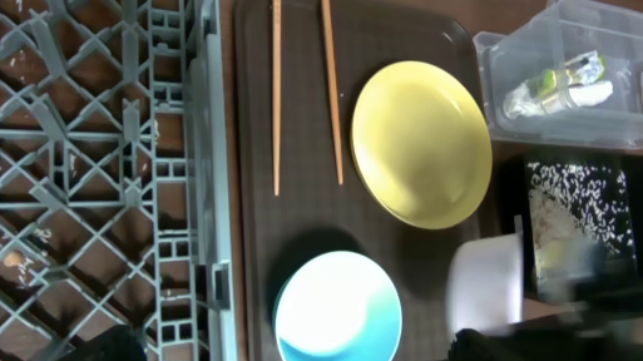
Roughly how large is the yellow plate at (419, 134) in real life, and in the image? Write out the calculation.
Physical size ≈ 18.2 cm
Edges: (421, 63), (421, 227)
Size in the image = 227 - 63 = 164 px
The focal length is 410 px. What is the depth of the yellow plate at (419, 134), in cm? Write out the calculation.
Depth = focal length * physical size / size in the image = 410 * 18.2 / 164 = 45.5 cm
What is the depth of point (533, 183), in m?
0.517
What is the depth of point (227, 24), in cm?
38.9
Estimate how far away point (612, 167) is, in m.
0.582
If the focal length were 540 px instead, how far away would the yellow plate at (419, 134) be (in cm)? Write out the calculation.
Depth = focal length * physical size / size in the image = 540 * 18.2 / 164 = 59.9 cm
